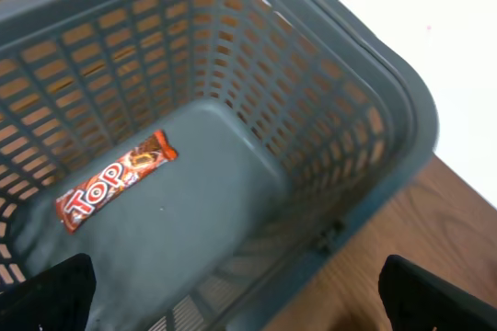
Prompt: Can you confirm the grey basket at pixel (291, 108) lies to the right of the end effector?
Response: Yes.

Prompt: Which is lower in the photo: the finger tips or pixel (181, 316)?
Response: Pixel (181, 316).

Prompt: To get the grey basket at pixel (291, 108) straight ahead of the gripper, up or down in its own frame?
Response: Down.

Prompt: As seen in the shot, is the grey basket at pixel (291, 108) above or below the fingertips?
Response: Above.

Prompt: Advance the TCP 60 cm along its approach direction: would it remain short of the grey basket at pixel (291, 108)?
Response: No.

